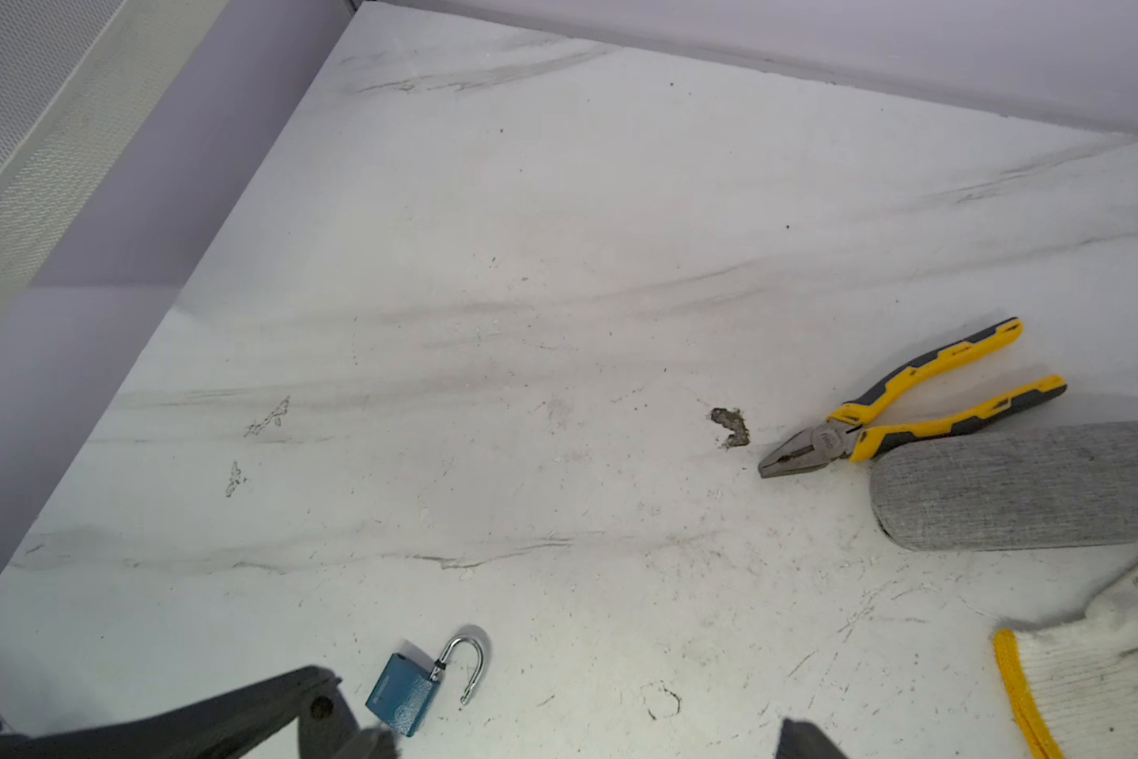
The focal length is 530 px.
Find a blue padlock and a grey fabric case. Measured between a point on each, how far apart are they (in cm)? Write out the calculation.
Blue padlock: pixel (402, 695), depth ≈ 34.3 cm
Grey fabric case: pixel (1046, 485), depth ≈ 27.6 cm
Gap in the image plane ≈ 38.0 cm
Depth gap = 34.3 − 27.6 = 6.7 cm
Total distance = √(gap in the image plane² + depth gap²) = √(38.0² + 6.7²) = 38.6 cm
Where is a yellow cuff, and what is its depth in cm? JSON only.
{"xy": [1031, 709], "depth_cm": 27.3}
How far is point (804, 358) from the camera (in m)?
0.360
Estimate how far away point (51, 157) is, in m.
0.324
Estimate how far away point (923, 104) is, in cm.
39.1
